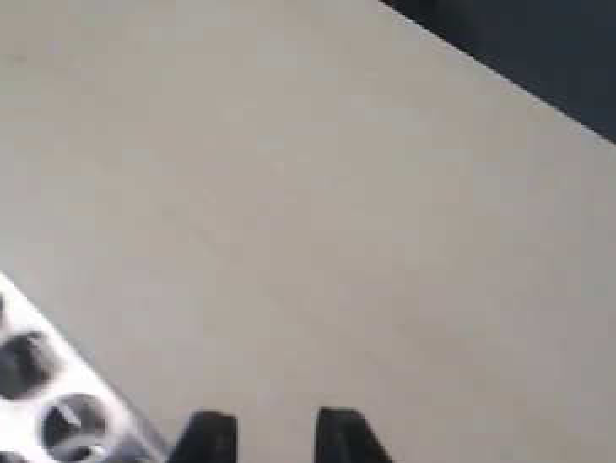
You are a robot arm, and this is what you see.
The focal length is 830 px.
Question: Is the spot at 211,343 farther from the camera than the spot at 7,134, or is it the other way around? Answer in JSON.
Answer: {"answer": "spot at 7,134"}

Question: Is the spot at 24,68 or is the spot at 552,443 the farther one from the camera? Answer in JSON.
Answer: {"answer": "spot at 24,68"}

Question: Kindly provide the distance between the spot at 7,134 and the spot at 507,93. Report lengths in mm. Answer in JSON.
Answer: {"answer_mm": 276}

